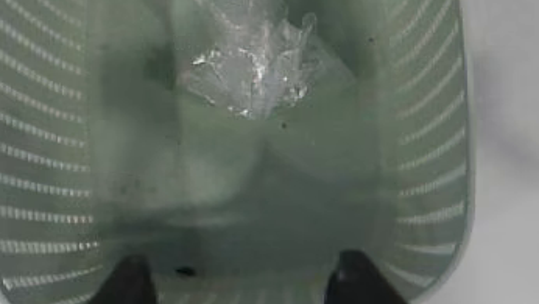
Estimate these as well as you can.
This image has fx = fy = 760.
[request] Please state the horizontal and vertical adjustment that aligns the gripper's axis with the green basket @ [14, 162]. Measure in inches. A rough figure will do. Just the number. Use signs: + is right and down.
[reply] -3, 2
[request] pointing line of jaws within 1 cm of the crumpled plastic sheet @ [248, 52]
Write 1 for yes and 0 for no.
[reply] 0
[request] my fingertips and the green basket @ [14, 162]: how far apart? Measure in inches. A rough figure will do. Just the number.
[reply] 6
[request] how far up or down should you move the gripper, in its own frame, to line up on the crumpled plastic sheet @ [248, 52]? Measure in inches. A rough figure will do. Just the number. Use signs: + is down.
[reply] 1
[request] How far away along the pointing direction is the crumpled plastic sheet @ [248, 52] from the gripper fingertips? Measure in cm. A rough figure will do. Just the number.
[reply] 17
